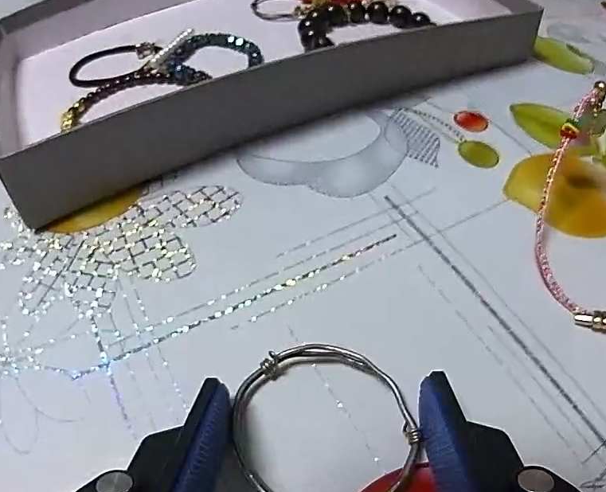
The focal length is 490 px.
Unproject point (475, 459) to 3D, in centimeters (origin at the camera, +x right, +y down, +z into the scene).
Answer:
(3.2, 4.0, 8.2)

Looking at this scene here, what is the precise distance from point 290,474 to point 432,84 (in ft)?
0.671

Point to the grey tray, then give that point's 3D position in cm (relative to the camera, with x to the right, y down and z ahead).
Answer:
[248,101], at (-2.2, -5.7, 18.8)

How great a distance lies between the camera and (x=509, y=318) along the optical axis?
147mm

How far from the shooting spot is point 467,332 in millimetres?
144

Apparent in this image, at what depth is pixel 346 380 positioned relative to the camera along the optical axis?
135 millimetres

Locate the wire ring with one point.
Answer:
(328, 432)

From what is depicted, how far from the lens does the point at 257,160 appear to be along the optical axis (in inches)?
7.88

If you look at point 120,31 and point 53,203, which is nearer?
point 53,203

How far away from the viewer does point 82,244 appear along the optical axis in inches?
6.71

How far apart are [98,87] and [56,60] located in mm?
65

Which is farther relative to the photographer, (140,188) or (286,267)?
(140,188)

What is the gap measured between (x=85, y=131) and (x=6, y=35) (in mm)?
191

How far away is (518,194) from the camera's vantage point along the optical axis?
0.610ft

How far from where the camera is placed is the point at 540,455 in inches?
4.57

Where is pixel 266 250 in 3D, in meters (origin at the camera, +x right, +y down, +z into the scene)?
(-0.012, 0.001, 0.167)

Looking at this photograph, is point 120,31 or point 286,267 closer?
point 286,267

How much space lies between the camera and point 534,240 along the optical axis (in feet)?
0.556
